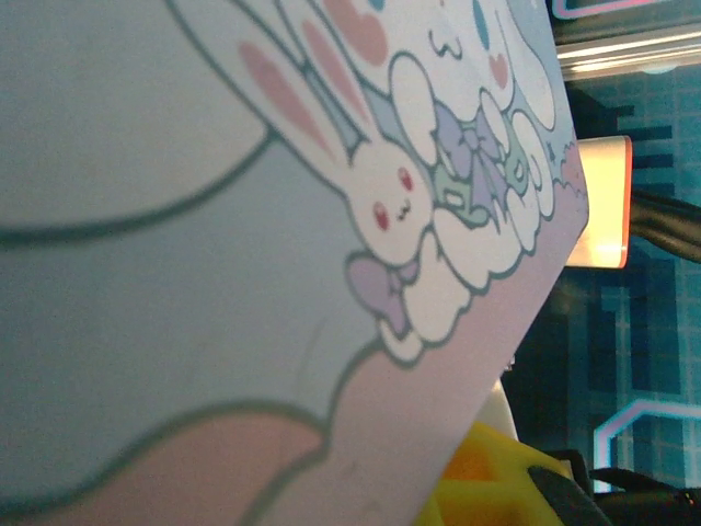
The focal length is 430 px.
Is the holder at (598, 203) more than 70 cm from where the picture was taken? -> No.
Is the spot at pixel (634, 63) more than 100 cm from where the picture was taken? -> No.
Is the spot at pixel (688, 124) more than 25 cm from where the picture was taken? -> Yes.
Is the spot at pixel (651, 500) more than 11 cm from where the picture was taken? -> Yes.
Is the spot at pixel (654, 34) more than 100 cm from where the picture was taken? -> No.
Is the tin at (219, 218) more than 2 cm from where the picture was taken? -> Yes.
